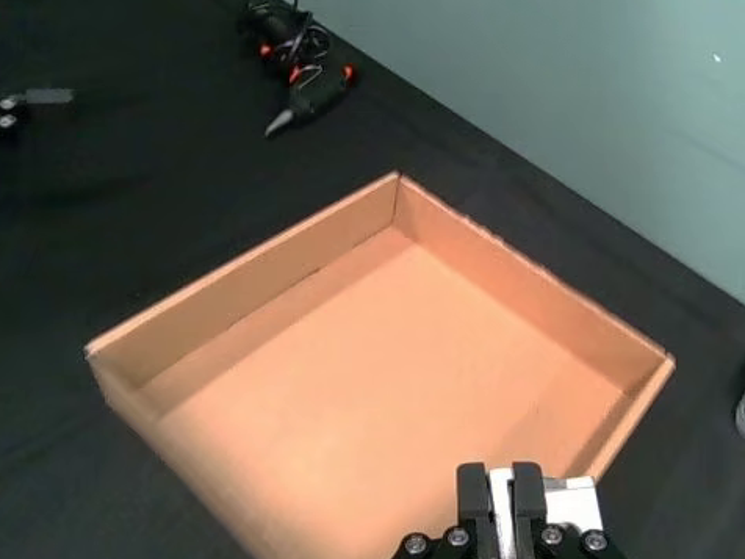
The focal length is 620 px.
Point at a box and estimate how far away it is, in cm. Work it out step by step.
Location: (381, 348)
Edges: (198, 494), (558, 282)
Apparent span = sqrt((558 - 198)^2 + (494 - 282)^2) = 418 px
Real span: about 21.2 cm
Distance from the camera = focal length * real span / apparent span = 620 * 21.2 / 418 = 31.4 cm
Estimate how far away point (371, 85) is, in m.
0.532
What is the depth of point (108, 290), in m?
0.336
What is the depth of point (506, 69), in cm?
82.2
